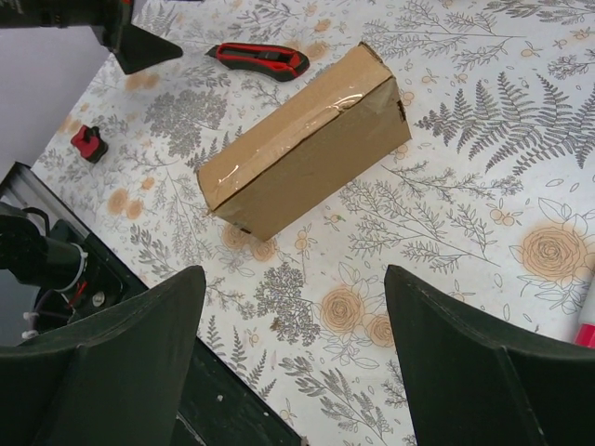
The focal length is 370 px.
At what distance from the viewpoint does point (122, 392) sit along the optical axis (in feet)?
0.263

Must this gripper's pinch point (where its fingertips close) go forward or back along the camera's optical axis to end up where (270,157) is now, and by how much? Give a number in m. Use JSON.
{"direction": "forward", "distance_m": 0.142}

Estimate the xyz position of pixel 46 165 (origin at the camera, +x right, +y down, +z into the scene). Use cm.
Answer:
(-43.1, -10.5, 61.8)

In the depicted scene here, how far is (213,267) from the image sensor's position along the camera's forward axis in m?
0.401

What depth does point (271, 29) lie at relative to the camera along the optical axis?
48.7 centimetres

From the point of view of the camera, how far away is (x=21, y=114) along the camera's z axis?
624mm

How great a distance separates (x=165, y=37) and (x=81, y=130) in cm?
20.2

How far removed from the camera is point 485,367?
2.75 inches

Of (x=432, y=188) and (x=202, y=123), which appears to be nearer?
(x=432, y=188)

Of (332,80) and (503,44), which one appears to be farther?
(503,44)

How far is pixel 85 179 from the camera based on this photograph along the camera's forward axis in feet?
1.825

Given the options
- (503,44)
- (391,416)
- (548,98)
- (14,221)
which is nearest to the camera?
(391,416)

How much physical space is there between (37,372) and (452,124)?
35.8cm

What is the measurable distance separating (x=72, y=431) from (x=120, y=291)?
41.7 centimetres

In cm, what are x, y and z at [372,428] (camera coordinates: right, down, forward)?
(5.9, 15.9, 28.6)

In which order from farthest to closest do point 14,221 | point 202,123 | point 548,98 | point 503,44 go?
point 202,123 → point 14,221 → point 503,44 → point 548,98

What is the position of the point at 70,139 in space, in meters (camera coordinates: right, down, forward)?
(-0.385, -0.148, 0.611)

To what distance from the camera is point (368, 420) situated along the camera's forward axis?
0.289 meters

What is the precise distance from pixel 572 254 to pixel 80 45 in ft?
2.557

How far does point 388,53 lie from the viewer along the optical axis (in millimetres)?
395

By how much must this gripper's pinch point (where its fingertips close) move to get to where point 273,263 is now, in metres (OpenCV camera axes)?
(-0.023, 0.018, 0.222)

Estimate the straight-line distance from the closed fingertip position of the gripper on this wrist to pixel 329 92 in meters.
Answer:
0.189

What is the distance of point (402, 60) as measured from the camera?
0.384 meters

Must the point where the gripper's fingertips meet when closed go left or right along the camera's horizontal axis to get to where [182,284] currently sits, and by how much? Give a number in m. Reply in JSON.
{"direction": "left", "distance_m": 0.037}

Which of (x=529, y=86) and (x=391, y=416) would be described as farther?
(x=529, y=86)

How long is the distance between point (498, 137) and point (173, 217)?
36.1 cm

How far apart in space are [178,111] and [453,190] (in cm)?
38.4
